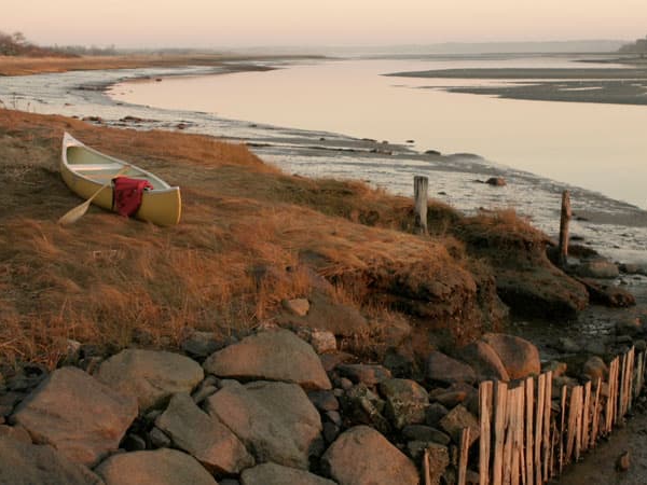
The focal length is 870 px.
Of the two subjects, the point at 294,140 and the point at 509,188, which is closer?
the point at 509,188

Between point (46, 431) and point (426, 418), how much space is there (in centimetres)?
320

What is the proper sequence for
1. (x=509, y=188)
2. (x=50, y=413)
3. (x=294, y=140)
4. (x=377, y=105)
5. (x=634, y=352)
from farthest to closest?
1. (x=377, y=105)
2. (x=294, y=140)
3. (x=509, y=188)
4. (x=634, y=352)
5. (x=50, y=413)

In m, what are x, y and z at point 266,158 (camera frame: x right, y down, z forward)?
(-1.71, -2.55, 26.75)

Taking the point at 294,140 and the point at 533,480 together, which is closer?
the point at 533,480

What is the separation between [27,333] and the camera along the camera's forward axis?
26.5 feet

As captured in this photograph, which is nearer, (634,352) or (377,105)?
(634,352)

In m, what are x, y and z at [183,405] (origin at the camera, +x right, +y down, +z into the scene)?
(-1.13, 1.33, 7.16)

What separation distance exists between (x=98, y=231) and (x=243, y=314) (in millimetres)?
2647

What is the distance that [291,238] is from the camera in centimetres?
1123

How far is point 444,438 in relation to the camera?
24.4 ft

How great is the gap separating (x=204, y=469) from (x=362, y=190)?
895 cm

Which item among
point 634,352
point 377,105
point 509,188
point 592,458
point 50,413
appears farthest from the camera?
point 377,105

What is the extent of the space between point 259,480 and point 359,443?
0.93 metres

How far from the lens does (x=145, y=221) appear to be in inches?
445

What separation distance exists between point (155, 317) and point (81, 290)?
0.84 meters

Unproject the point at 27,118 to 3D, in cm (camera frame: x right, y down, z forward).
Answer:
(-749, -317, 2278)

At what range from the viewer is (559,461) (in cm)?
825

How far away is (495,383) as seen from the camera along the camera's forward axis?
709 centimetres

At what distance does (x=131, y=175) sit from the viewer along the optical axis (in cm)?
1364

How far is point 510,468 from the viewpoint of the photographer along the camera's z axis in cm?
748

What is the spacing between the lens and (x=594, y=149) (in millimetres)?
30548

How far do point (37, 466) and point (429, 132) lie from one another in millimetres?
31346
